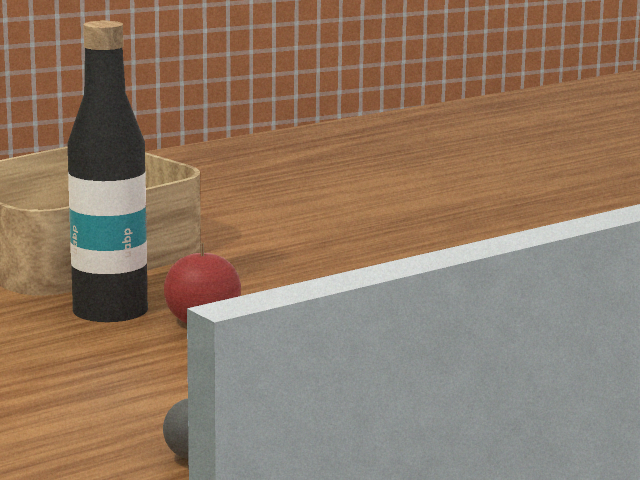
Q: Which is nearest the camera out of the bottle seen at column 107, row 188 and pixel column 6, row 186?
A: the bottle seen at column 107, row 188
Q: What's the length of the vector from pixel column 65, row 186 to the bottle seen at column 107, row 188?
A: ~28 centimetres
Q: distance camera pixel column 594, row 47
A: ~462 centimetres
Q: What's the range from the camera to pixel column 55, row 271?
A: ~143 centimetres
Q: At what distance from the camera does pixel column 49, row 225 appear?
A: ~142 centimetres
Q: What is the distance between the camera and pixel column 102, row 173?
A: ~134 centimetres
